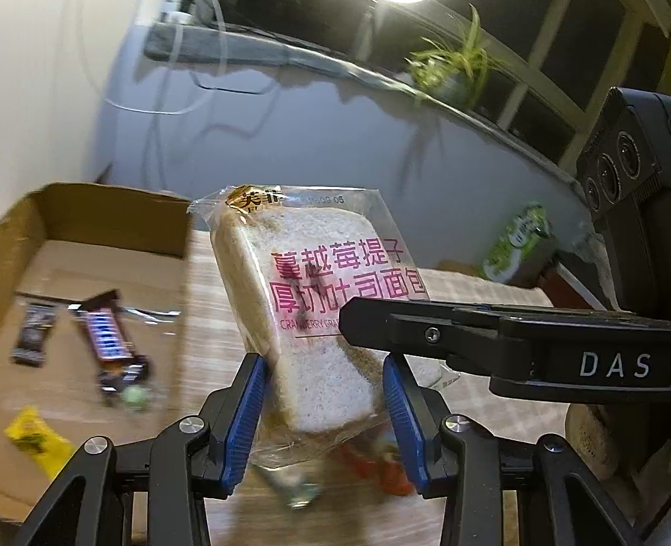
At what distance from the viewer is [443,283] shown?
1.412 feet

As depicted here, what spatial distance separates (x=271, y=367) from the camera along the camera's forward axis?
11.4cm

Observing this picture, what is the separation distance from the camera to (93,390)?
6.54 inches

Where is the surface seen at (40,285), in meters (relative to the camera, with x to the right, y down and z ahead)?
(-0.244, 0.010, 0.197)

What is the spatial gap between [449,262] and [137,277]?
3.134 ft

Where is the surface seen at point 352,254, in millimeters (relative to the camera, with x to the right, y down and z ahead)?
(8, -8, 148)

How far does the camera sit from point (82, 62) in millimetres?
320

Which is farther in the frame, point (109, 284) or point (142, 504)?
point (109, 284)

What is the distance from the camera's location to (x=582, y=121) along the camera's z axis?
1561 millimetres

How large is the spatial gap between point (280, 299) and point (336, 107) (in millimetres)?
651

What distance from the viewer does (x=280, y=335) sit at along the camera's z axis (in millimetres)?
118

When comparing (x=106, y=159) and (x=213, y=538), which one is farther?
(x=106, y=159)

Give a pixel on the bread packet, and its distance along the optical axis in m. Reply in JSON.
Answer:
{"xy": [316, 306], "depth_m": 0.129}

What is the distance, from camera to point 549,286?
0.871 m

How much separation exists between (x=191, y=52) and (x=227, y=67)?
8.4 cm

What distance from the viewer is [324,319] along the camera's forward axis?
12.8 cm

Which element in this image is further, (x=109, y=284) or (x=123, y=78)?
(x=123, y=78)

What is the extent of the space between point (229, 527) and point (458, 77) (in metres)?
0.877
